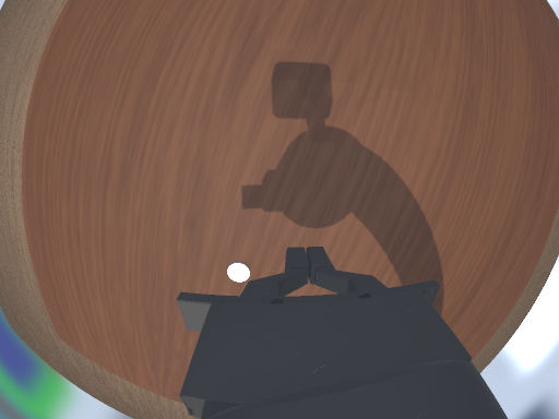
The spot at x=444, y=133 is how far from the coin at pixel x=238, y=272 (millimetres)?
roughly 258 mm
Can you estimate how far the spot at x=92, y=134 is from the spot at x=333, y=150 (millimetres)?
roughly 247 mm
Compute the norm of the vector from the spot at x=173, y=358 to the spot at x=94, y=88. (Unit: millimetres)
roughly 373 mm
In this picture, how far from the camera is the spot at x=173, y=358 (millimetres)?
roughly 253 mm
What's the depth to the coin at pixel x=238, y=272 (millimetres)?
roughly 206 mm
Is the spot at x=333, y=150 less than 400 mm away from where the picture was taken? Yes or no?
yes
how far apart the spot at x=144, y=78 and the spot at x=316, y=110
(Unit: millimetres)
roughly 163 mm
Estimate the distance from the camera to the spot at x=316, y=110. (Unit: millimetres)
roughly 169 mm
